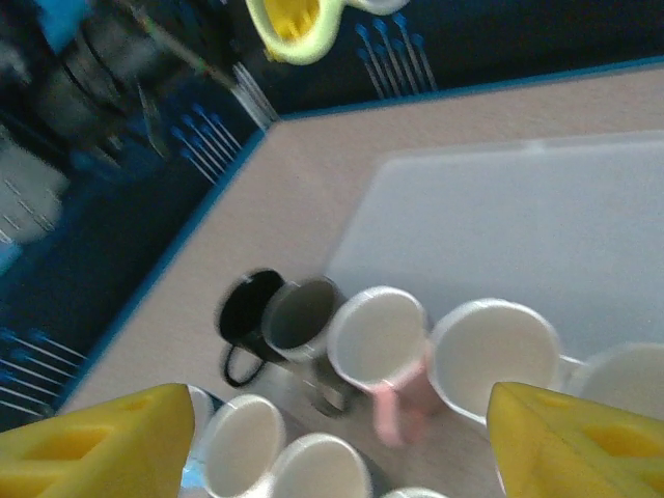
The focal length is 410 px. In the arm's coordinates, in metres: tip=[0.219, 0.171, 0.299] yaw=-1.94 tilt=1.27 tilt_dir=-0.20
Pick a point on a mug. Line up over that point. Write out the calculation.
Mug: at (296, 25)
Spot straight below the gripper: below the picture
Gap right in the picture ≈ -0.009 m
Gap up in the picture ≈ 0.197 m
Picture right, in the arm's axes = (cos(yaw), sin(yaw)) = (cos(-1.94), sin(-1.94)) = (-0.361, -0.933)
Picture up, in the arm's axes = (-sin(yaw), cos(yaw)) = (0.933, -0.361)
Move = gap right * picture right + gap up * picture up = -0.009 * (-0.361, -0.933) + 0.197 * (0.933, -0.361) = (0.187, -0.063) m
New position = tip + move = (0.219, 0.171) + (0.187, -0.063) = (0.406, 0.108) m
Distance to move = sqrt(0.187^2 + (-0.063)^2) = 0.197 m
Already lined up (within 0.02 m)? 0.197 >= 0.02, so no
